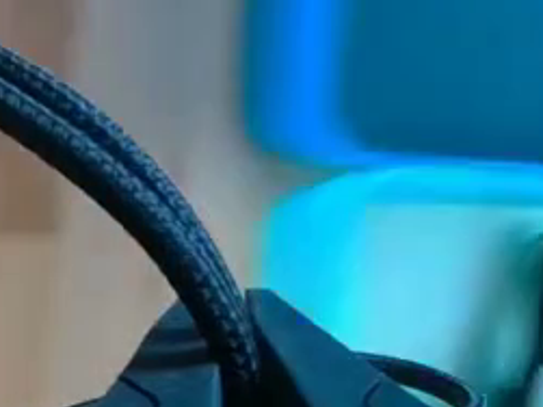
1. What distance separates the point at x=338, y=126 from the camera? Report lengths in mm.
291 mm
2. Depth reading at the point at x=83, y=74? Report lengths in mm.
239 mm
3. The point at x=507, y=304 vs the point at x=271, y=174: is the first one farther from the camera?
yep
4. checking depth order, the point at x=533, y=113 or the point at x=109, y=109 nearer the camera?
the point at x=109, y=109
5. Give the depth of the point at x=230, y=109 relative to the camera. Report lengths in mm.
268 mm
